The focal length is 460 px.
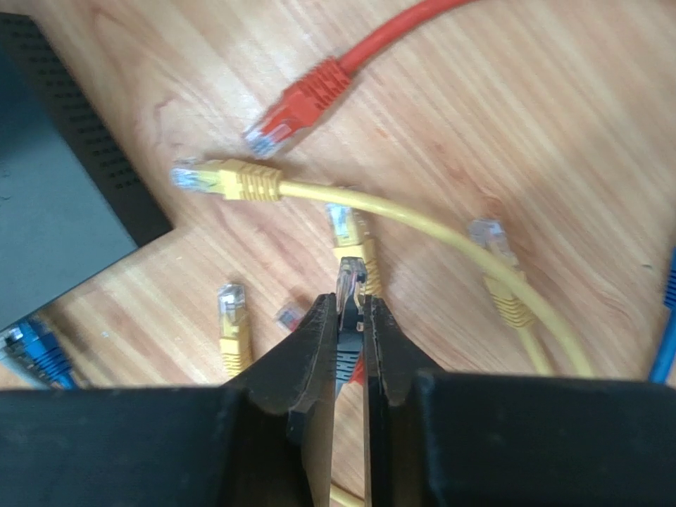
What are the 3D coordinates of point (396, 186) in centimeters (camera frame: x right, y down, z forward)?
(2.2, -2.5, 16.7)

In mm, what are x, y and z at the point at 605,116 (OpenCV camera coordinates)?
(85, -43, 141)

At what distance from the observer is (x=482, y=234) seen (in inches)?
6.45

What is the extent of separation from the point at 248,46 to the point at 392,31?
0.053m

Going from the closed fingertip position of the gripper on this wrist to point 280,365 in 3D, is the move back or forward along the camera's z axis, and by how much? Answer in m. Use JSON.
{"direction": "back", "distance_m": 0.057}

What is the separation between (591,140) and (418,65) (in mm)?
61

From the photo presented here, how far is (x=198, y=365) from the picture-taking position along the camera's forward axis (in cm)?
22.8

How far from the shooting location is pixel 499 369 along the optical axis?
18.4cm

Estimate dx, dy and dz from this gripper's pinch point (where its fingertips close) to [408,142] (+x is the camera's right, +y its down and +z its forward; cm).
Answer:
(2.2, -5.6, 1.1)

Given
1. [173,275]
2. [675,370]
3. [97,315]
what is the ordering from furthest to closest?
[97,315]
[173,275]
[675,370]

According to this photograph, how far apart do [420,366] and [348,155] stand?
0.098m

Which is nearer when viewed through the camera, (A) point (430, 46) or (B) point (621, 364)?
(A) point (430, 46)

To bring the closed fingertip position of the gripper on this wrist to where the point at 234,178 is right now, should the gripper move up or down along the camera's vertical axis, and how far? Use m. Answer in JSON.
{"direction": "up", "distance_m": 0.045}

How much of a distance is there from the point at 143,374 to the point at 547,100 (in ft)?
0.747

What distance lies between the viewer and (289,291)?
0.650 feet

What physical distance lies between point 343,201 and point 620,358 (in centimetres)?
12.1

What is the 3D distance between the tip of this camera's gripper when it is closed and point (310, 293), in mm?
49

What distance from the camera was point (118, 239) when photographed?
180 millimetres

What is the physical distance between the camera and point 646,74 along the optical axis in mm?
134

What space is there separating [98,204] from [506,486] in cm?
18.0

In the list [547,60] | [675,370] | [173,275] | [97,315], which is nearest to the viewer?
[547,60]

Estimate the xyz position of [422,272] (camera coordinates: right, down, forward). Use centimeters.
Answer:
(3.3, 0.7, 17.8)

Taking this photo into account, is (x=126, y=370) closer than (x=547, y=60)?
No

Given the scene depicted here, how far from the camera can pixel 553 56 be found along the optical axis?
0.455 feet

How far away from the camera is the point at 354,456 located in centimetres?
22.3

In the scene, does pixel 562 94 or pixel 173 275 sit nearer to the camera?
pixel 562 94

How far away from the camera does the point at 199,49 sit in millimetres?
169
